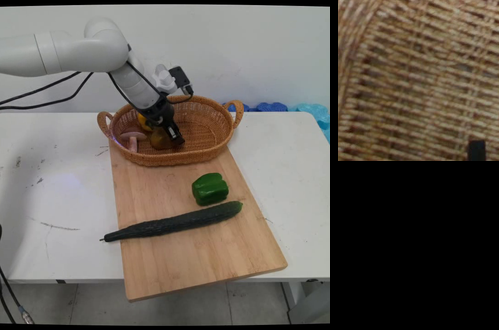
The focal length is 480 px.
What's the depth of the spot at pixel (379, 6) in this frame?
0.243 m.

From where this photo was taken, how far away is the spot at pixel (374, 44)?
0.242 m.

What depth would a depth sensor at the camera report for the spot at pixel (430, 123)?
0.226 m.

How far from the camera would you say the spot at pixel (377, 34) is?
0.242 m.

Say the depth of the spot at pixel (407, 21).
0.241 m.

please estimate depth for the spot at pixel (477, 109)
0.223 m.

